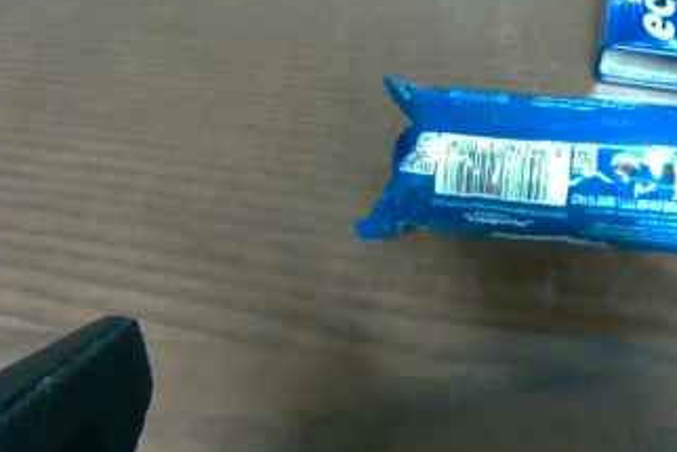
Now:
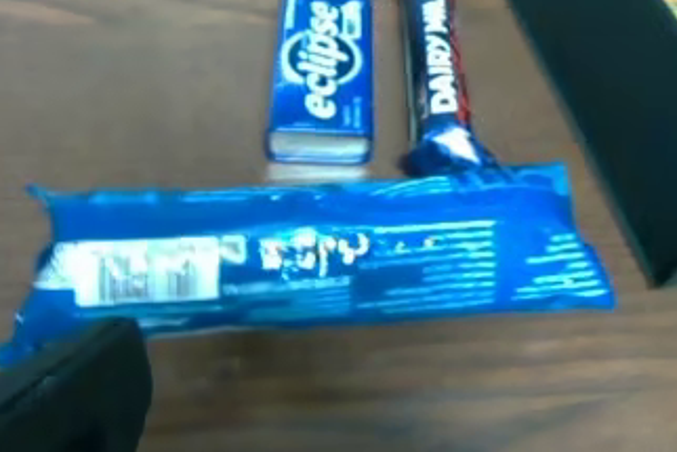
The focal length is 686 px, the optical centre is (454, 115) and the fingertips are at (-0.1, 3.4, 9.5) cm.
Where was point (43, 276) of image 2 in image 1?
[407, 160]
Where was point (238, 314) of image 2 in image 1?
[581, 225]
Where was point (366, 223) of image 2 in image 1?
out of view
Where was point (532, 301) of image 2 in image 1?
out of view
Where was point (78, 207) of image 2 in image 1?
[439, 99]
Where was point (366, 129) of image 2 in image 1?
out of view
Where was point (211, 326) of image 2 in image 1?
[550, 233]
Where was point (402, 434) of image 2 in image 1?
out of view
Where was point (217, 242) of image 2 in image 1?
[569, 150]
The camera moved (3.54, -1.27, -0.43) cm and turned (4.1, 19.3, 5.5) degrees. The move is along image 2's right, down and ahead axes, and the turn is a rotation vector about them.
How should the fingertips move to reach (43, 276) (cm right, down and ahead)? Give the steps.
Match in image 1: (407, 160)
Lens distortion: small
Without the rotation = (407, 160) rotated by (-4.1, -19.3, -5.5) degrees = (166, 233)
Disparity in x = 166 − 43 = 123 px
Pixels from centre = 166 − 454 = -288 px
Depth = (focal length × move right − pixels from centre × move ahead) ÷ disparity = (686 × 3.54 − (-288) × (-0.43)) ÷ 123 = (2428.44 − 123.84) ÷ 123 = 2304.6 ÷ 123 = 18.7 cm
Right of the camera ≈ -11.3 cm
Down from the camera ≈ 4.5 cm
From the fingertips = (right, down, depth) − fingertips = (-11.3, 4.5, 18.7) − (-0.1, 3.4, 9.5) = (-11.2, 1.1, 9.2) cm
Is that point where the fingertips would close? no
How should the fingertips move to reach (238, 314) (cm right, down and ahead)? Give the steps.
Match in image 1: (581, 225)
Lens distortion: small
Without the rotation = (581, 225) rotated by (-4.1, -19.3, -5.5) degrees = (361, 274)
Disparity in x = 361 − 238 = 123 px
Pixels from centre = 361 − 454 = -93 px
Depth = (focal length × move right − pixels from centre × move ahead) ÷ disparity = (686 × 3.54 − (-93) × (-0.43)) ÷ 123 = (2428.44 − 39.99) ÷ 123 = 2388.45 ÷ 123 = 19.4 cm
Right of the camera = (x − centre x) × depth ÷ focal length = (238 − 454) × 19.4 ÷ 686 = -6.1 cm
Down from the camera = (y − centre y) × depth ÷ focal length = (314 − 115) × 19.4 ÷ 686 = 5.6 cm
From the fingertips = (right, down, depth) − fingertips = (-6.1, 5.6, 19.4) − (-0.1, 3.4, 9.5) = (-6.0, 2.2, 9.9) cm
Is that point where the fingertips would close? no
